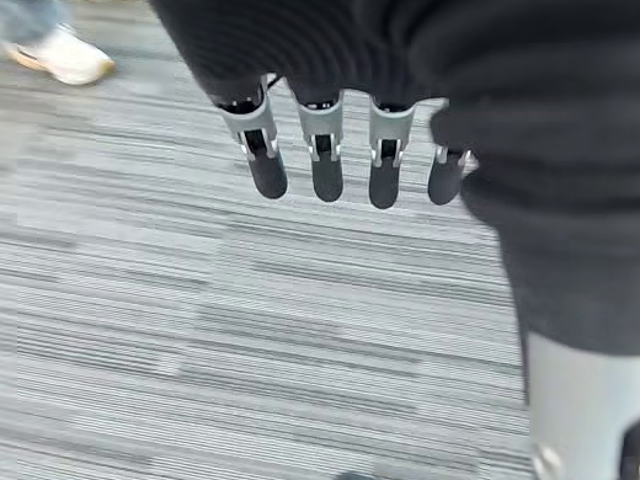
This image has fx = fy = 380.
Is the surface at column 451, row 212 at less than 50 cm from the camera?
Nope
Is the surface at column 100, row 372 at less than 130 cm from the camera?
Yep
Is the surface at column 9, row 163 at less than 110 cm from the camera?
Yep
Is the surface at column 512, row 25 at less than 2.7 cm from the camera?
Nope
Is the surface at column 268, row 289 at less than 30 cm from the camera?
Nope
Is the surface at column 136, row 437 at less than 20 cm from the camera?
Nope
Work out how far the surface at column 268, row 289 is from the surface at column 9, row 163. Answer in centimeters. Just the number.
55.7
